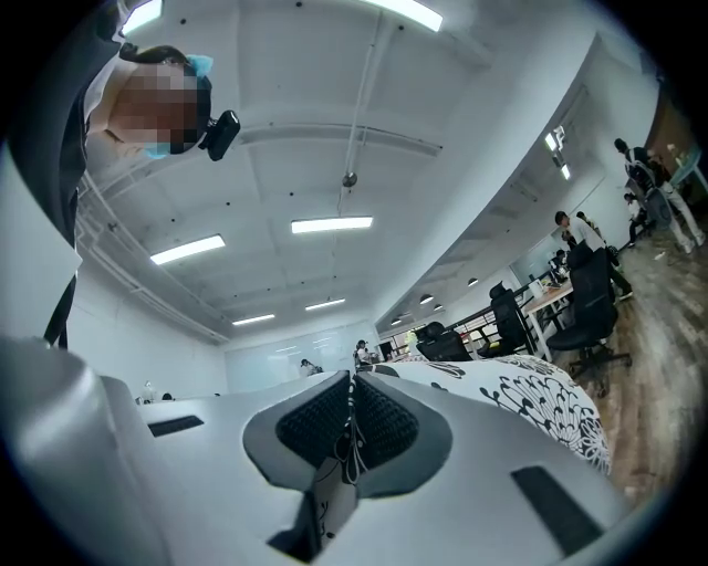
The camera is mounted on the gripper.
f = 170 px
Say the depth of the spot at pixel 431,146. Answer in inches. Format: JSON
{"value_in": 79.8}
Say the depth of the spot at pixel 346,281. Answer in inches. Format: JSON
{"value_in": 224.2}
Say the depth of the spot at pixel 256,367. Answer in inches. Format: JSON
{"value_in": 179.9}
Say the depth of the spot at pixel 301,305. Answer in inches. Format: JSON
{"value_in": 229.3}
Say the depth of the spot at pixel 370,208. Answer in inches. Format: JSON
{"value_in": 127.3}
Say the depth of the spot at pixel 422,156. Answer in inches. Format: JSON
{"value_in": 86.8}
